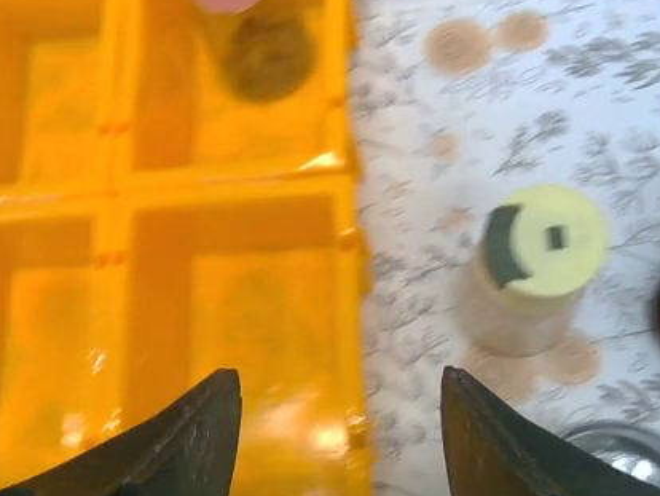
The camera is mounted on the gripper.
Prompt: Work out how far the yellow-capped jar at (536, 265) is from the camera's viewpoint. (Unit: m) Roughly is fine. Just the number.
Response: 0.24

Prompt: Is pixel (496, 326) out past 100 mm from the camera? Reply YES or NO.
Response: YES.

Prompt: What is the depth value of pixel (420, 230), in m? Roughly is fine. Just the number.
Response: 0.36

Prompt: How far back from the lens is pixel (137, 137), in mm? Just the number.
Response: 329

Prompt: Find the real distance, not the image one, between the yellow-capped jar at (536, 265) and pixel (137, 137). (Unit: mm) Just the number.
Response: 209

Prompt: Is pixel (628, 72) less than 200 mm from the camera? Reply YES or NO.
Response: NO.

